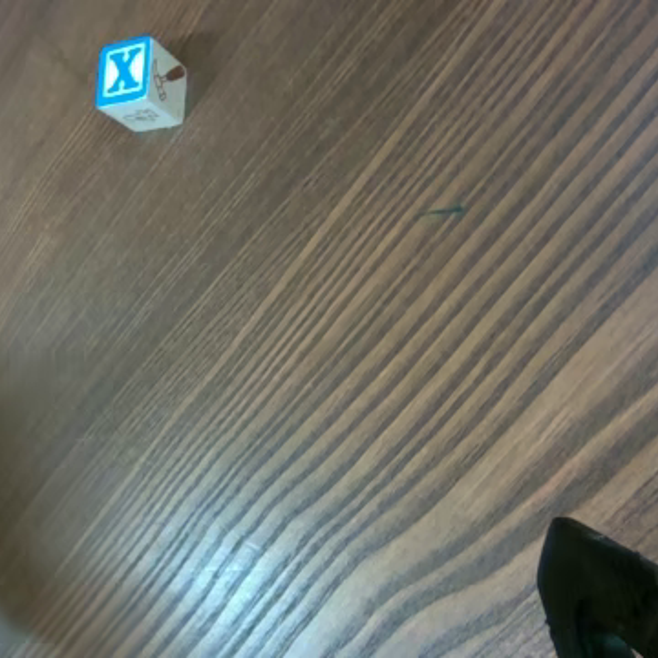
will need to grip the blue-marked cube at 139,70, how wide is it
Answer:
41 millimetres
Could you estimate how far the blue-marked cube at 139,70 is from the camera?
Answer:
262 millimetres
